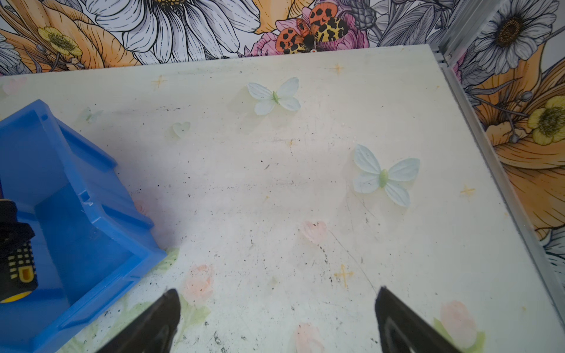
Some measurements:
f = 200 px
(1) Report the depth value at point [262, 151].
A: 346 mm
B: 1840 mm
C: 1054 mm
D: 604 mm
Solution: A
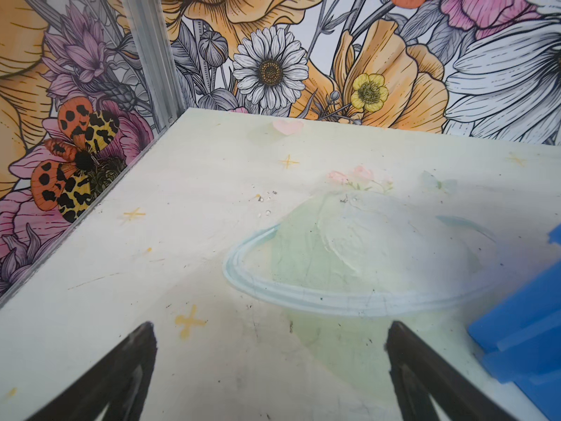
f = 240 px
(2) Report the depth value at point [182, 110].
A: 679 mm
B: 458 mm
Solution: B
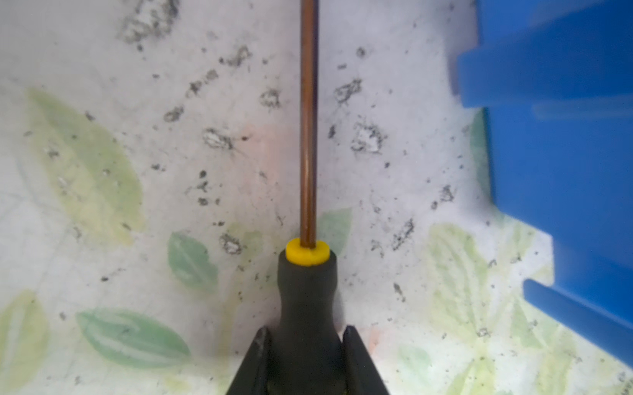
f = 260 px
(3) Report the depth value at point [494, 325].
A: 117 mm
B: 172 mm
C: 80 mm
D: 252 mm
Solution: A
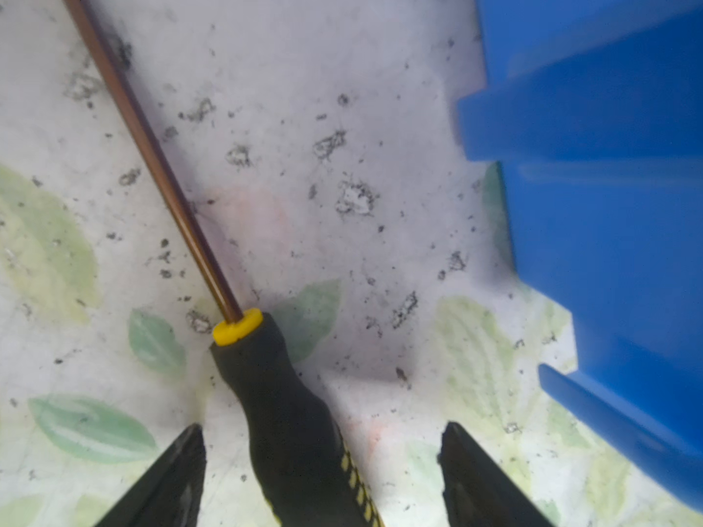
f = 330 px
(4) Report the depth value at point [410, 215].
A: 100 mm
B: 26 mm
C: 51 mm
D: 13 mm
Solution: A
